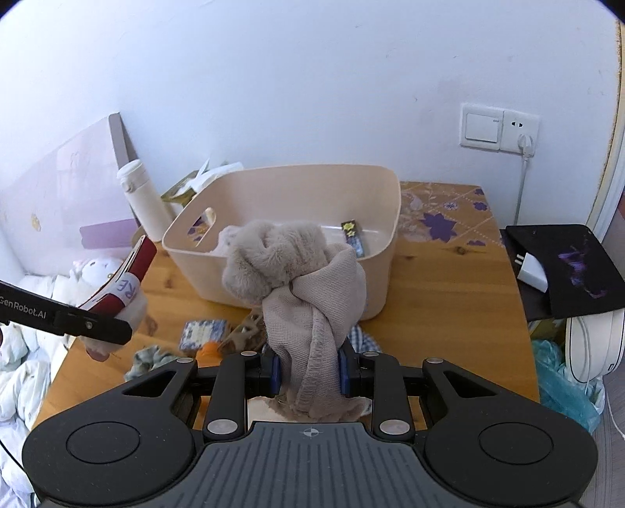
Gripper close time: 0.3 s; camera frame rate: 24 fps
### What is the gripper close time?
0.3 s

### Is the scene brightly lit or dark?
Brightly lit

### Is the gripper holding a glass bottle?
No, it is holding a soft, fuzzy piece of fabric.

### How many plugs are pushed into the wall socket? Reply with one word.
One

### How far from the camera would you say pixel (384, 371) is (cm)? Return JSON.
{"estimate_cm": 8.5}

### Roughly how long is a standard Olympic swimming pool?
50 metres

